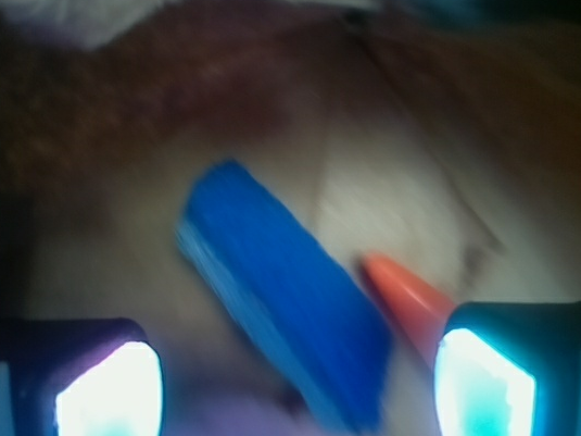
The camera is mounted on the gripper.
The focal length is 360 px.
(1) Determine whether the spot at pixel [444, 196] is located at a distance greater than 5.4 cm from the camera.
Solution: yes
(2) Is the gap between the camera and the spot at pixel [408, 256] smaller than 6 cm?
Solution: no
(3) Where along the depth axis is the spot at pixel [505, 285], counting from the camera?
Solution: 11.4 cm
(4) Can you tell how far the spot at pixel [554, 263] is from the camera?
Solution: 11.5 cm
